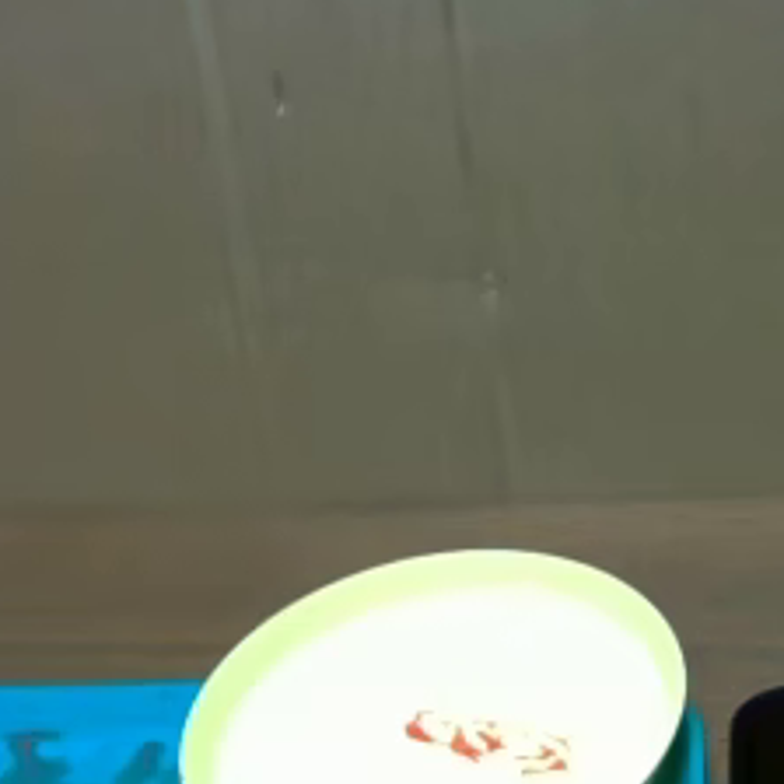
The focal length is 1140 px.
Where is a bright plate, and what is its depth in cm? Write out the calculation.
Location: (432, 726)
Edge pixels: (187, 722), (677, 722)
Apparent size = 677 - 187 = 490 px
Physical size ≈ 18.1 cm
Depth = focal length · physical size / apparent size = 1140 · 18.1 / 490 = 42.1 cm
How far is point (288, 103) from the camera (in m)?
0.601
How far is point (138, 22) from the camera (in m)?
0.601
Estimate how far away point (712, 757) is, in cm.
41.9
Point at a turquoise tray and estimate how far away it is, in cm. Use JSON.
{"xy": [71, 743], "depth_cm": 47.1}
